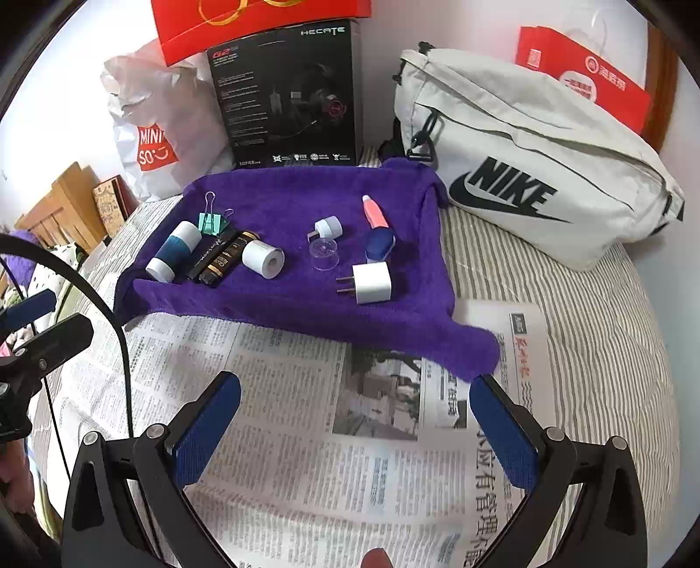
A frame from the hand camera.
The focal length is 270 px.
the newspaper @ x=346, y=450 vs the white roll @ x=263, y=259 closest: The newspaper.
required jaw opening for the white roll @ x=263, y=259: 2.8 cm.
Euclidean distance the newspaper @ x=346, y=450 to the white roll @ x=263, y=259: 17.2 cm.
